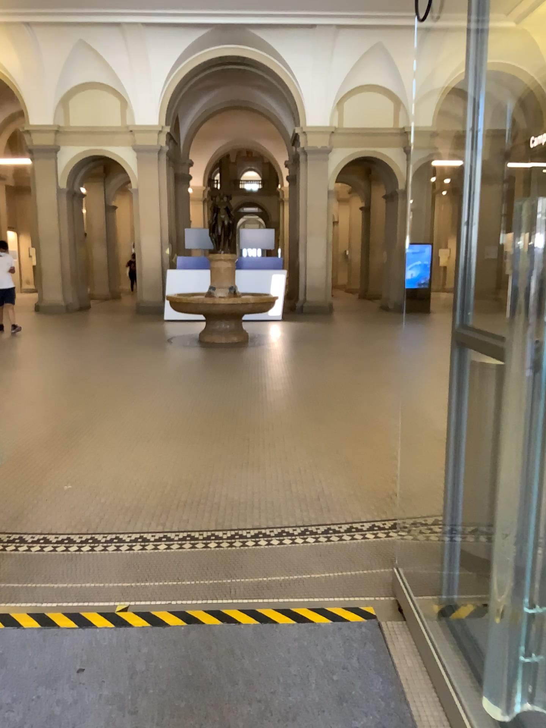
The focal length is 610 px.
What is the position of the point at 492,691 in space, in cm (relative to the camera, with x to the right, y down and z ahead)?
(57, 86, 161)

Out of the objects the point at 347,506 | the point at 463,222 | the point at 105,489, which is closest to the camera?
the point at 463,222

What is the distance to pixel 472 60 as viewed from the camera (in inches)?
85.9

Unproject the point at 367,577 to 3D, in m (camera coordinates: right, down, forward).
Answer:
(0.42, 0.97, 2.74)

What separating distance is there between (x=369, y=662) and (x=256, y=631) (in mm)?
452

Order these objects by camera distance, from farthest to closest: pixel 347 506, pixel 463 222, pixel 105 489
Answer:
pixel 105 489 > pixel 347 506 > pixel 463 222

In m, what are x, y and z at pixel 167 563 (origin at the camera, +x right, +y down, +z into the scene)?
(-0.50, 0.95, 2.88)

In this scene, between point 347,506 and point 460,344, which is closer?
point 460,344

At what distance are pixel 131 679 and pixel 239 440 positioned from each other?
8.92 ft

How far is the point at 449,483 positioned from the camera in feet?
8.01

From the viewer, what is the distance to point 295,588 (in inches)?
104

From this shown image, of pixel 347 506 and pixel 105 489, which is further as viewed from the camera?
pixel 105 489

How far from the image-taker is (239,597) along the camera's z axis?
259 cm

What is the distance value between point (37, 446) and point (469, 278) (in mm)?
3494

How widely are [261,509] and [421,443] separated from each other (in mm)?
1713

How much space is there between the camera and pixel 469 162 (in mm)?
2152

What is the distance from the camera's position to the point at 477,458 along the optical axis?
3531 mm

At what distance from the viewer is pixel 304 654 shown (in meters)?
2.21

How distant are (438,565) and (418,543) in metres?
0.25

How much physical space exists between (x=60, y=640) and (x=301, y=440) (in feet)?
8.81

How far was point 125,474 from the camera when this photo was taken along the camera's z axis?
158 inches

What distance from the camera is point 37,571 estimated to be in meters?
2.81
